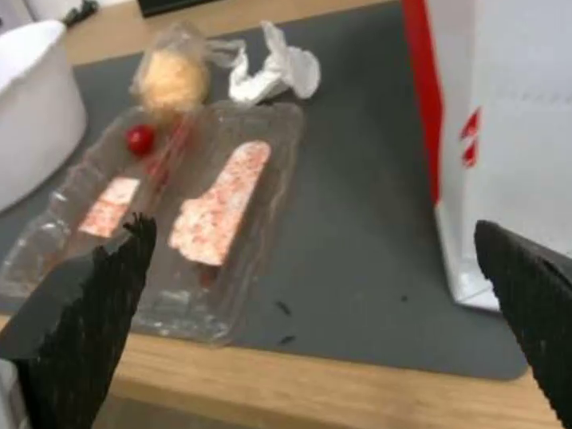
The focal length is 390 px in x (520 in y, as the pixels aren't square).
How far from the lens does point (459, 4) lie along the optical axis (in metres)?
0.166

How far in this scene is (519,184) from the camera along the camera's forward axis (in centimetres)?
18.1

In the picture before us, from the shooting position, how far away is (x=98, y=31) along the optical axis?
81.9 centimetres

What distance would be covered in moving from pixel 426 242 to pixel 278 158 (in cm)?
15.6

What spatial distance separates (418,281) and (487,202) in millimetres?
72

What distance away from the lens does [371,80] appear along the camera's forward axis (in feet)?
1.354

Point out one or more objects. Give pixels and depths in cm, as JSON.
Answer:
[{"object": "tray", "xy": [175, 216], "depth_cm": 34.5}, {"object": "takeout bag", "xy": [565, 104], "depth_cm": 15.7}]

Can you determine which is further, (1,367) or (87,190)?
(87,190)

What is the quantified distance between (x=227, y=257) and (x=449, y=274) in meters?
0.162

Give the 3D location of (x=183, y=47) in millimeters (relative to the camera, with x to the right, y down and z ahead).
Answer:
(-119, -146, 455)

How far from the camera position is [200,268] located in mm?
311

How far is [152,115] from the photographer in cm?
45.0

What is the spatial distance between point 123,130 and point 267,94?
168mm

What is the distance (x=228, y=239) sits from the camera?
0.990ft

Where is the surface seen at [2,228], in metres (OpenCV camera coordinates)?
(-0.307, 0.011, 0.418)

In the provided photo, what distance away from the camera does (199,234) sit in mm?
304

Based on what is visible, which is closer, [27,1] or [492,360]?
[492,360]
